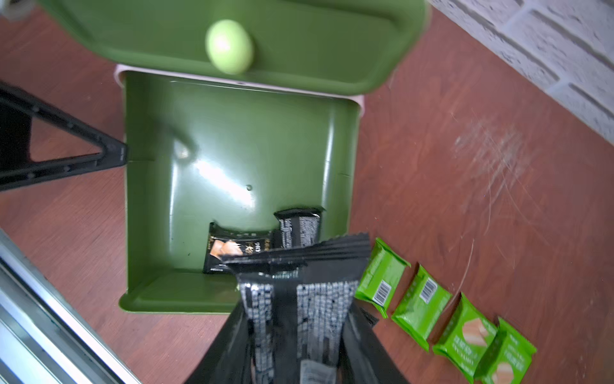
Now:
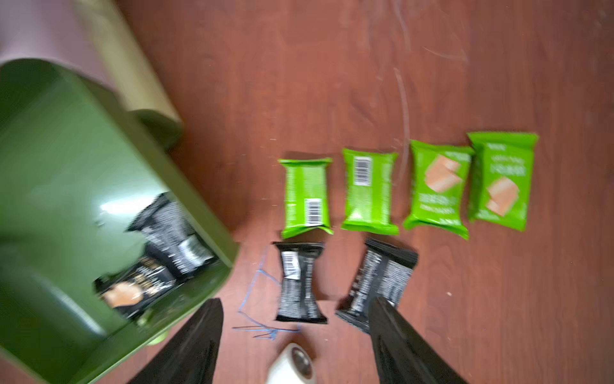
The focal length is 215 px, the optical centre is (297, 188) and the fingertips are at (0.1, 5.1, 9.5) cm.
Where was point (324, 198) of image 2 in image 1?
[394, 288]
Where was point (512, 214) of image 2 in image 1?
out of view
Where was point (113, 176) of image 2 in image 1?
[290, 170]
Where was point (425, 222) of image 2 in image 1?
[450, 357]
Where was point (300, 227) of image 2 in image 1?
[366, 296]
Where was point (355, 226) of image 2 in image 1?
[401, 324]
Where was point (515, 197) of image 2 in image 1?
[509, 382]
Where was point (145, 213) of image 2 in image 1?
[294, 210]
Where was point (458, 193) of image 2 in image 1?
[480, 353]
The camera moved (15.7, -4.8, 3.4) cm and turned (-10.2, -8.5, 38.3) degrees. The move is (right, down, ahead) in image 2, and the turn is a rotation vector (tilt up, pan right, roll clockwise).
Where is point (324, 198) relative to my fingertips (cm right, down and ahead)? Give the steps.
In image 1: (394, 288)
Lens distortion: small
With the camera's turn undone = (394, 288) rotated by (10.2, 8.5, -38.3) degrees = (462, 160)
Shift in x = 462 − 324 = 138 px
Pixels from centre = 462 − 297 = 165 px
Depth = (focal length × move right − pixels from centre × move ahead) / shift = (215 × 15.7 − 165 × 3.4) / 138 = (3375.5 − 561) / 138 = 2814.5 / 138 = 20.4 cm
Right of the camera ≈ 2.6 cm
Down from the camera ≈ 0.8 cm
From the fingertips = (right, down, depth) − fingertips = (2.6, 0.8, 20.4) − (0.1, 5.1, 9.5) = (2.5, -4.3, 10.9) cm
Between the fingers? no
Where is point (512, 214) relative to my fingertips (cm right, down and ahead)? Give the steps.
In image 1: out of view, so can't triangulate
Depth by eye ≈ 19.0 cm
Right of the camera ≈ 19.1 cm
Down from the camera ≈ 2.1 cm
From the fingertips = (right, down, depth) − fingertips = (19.1, 2.1, 19.0) − (0.1, 5.1, 9.5) = (19.0, -3.0, 9.5) cm
Between the fingers? no
